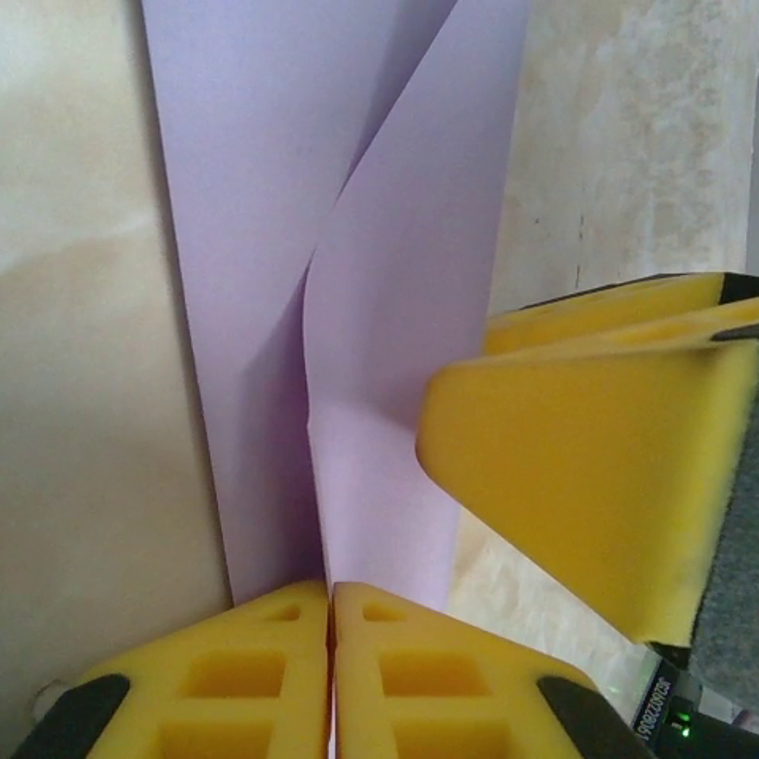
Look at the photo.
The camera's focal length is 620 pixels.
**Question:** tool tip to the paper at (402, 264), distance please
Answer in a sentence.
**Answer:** From the end effector fingertips to the paper at (402, 264) it is 5.5 centimeters.

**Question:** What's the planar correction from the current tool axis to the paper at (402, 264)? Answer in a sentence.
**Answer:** The sideways and vertical offset from the gripper's axis to the paper at (402, 264) is 1.1 centimeters to the right and 4.6 centimeters up.

